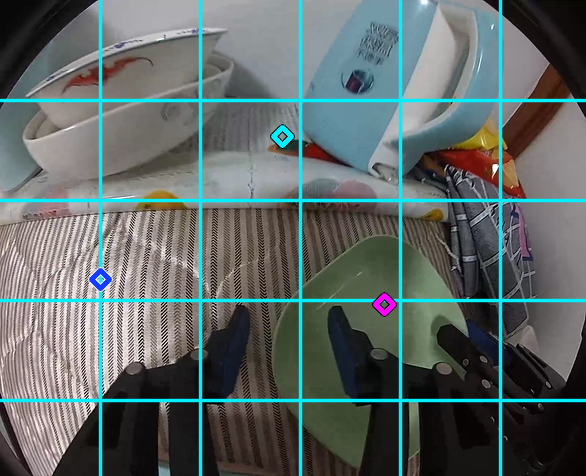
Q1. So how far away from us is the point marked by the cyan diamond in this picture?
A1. 211 millimeters

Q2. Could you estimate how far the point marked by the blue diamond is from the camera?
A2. 111 millimeters

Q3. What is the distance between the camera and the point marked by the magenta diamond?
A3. 152 millimeters

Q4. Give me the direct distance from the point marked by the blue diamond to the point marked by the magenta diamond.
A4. 201 millimeters

